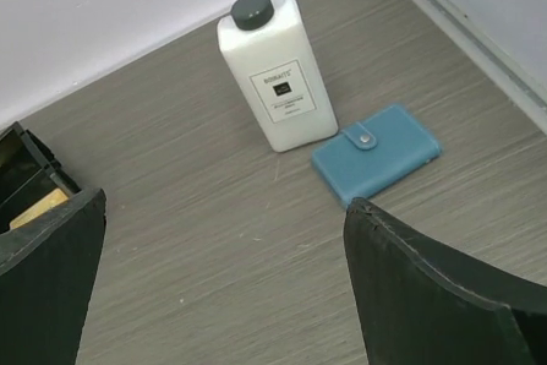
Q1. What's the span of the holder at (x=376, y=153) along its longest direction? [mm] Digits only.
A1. 107

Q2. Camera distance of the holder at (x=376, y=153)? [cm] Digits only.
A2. 45.8

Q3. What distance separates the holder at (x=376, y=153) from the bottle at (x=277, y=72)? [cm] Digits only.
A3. 12.4

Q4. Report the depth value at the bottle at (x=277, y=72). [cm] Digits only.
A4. 43.2

